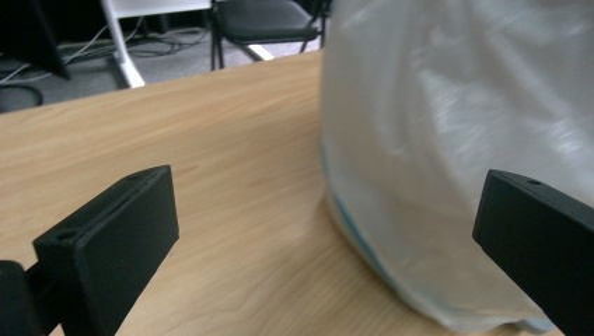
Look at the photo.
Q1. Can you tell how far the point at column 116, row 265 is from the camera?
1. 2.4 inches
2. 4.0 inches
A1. 1. 2.4 inches

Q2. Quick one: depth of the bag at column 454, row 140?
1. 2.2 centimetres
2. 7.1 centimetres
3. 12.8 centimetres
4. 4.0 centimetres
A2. 3. 12.8 centimetres

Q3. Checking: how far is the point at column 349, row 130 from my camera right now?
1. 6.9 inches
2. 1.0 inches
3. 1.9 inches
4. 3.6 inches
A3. 1. 6.9 inches

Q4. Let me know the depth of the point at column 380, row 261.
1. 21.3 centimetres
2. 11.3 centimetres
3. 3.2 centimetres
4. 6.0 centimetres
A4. 1. 21.3 centimetres

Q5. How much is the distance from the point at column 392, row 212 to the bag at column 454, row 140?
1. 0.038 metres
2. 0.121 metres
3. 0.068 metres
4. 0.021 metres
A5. 3. 0.068 metres

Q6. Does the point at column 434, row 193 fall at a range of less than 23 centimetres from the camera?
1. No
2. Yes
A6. 2. Yes

